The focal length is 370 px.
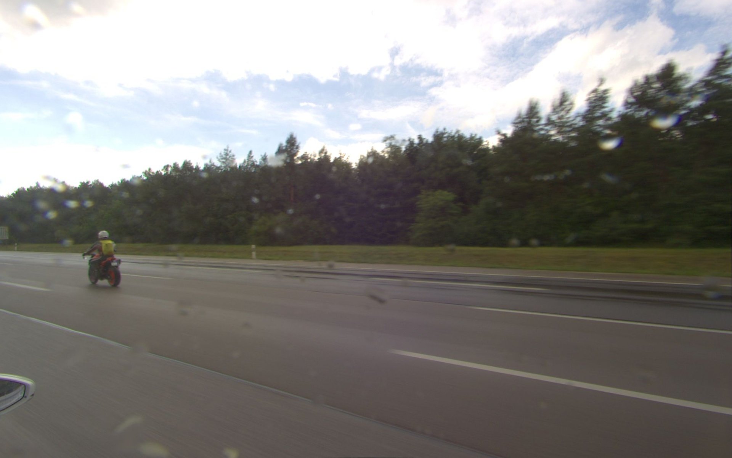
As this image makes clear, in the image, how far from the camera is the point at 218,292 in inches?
404

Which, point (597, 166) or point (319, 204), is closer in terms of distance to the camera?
point (597, 166)

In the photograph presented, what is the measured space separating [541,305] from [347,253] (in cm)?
2161

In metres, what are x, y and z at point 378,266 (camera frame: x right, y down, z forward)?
(0.65, 1.55, 19.78)

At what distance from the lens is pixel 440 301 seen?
8956 mm

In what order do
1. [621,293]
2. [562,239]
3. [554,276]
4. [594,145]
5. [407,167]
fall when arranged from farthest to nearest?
1. [407,167]
2. [594,145]
3. [562,239]
4. [554,276]
5. [621,293]

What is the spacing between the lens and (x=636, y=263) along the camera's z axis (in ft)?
62.6

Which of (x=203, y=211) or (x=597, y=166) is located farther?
(x=203, y=211)

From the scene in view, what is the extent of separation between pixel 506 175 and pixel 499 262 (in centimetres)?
1009

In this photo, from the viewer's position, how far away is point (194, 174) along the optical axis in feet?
168

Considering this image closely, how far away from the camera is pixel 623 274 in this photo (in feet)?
51.2

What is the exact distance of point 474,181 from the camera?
37867mm

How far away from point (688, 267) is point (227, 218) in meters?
42.0

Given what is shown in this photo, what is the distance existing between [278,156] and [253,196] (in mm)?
8771

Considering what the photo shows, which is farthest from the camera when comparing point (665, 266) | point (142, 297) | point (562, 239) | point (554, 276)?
point (562, 239)

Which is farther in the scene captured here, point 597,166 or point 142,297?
point 597,166

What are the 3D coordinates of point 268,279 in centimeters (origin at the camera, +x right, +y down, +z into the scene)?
(-359, 153, 1370)

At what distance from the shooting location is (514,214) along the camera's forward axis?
1165 inches

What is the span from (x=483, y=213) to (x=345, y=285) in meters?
20.9

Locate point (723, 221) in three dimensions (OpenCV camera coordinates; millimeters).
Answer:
(19242, -750, 20179)

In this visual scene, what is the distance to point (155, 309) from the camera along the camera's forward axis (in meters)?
7.88

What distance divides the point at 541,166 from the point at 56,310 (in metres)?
28.0

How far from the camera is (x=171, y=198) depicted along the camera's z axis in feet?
158
